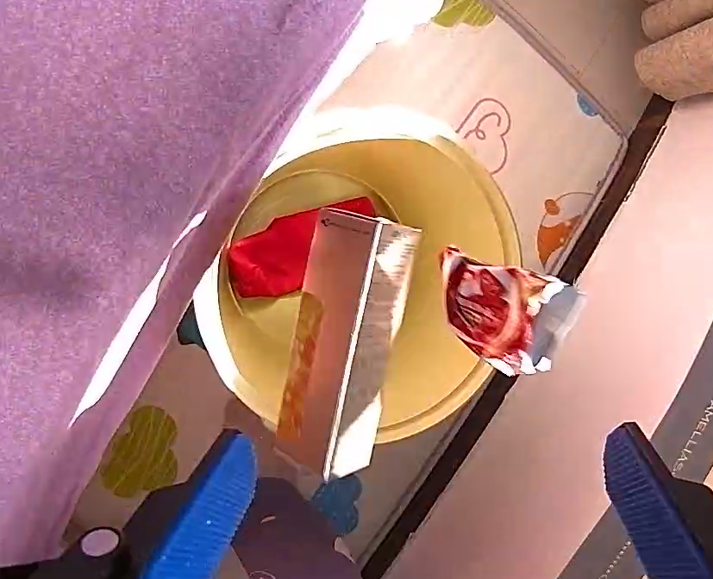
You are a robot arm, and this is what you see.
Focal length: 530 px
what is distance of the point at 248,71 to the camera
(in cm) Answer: around 17.5 cm
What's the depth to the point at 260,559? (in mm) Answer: around 501 mm
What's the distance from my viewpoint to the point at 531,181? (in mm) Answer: around 752 mm
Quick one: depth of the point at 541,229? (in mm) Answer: around 763 mm
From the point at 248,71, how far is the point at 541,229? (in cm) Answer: around 66.9 cm
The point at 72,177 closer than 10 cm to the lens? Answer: no
